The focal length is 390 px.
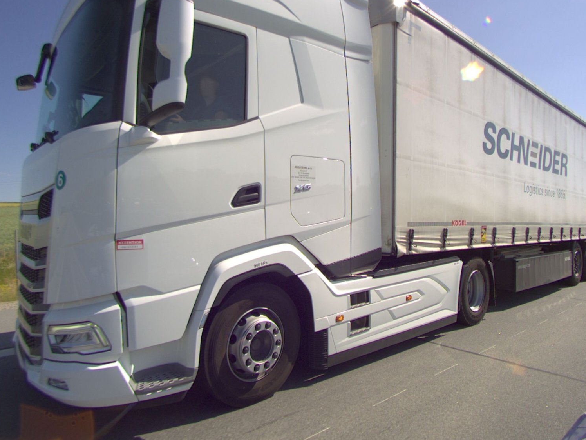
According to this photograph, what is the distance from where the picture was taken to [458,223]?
5307mm

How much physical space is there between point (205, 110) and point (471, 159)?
13.7 feet

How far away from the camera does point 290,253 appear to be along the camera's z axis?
11.2ft

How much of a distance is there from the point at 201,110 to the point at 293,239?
1301 mm

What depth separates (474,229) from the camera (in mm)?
5642

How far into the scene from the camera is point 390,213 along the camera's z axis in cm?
436

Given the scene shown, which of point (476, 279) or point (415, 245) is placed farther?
point (476, 279)

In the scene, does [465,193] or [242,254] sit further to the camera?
[465,193]

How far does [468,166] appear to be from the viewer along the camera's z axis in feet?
17.9

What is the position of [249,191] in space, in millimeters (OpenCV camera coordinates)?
(-354, -220, 3113)

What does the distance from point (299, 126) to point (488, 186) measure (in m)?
3.80

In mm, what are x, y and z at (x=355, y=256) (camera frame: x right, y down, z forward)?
(633, 353, 3962)

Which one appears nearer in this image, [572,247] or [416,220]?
[416,220]

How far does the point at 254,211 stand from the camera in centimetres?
314

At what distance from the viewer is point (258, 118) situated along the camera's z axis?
3.14 m

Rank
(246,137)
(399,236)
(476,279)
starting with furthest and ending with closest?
(476,279), (399,236), (246,137)

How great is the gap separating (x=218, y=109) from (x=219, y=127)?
5.8 inches

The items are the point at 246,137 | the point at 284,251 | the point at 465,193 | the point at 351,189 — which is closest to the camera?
the point at 246,137

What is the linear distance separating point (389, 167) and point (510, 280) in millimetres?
4384

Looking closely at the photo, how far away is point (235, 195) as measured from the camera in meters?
3.02

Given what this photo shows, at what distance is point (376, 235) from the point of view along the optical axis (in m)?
4.23

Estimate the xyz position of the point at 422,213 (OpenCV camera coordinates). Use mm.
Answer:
(1557, -81, 4716)

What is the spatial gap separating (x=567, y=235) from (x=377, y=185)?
264 inches
